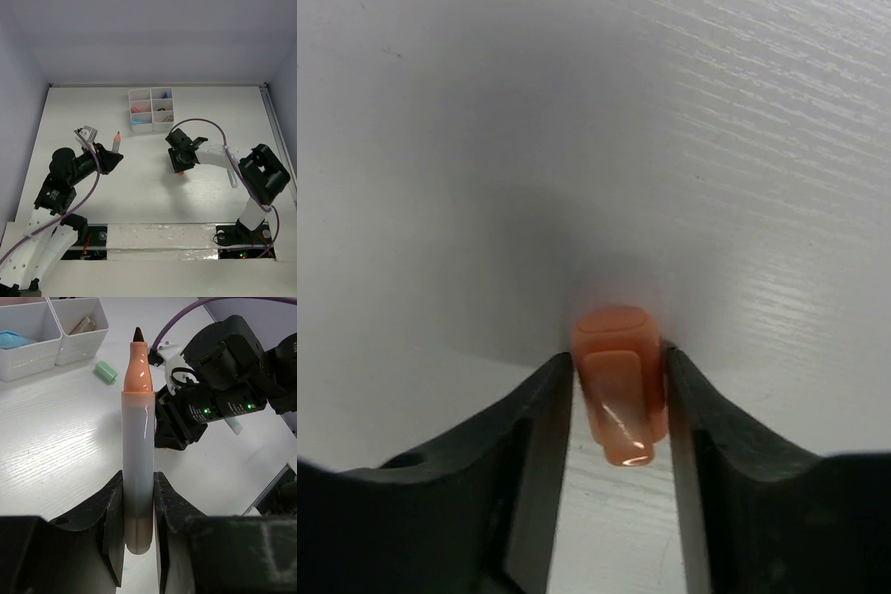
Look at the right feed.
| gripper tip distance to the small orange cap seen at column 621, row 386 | 13 millimetres |
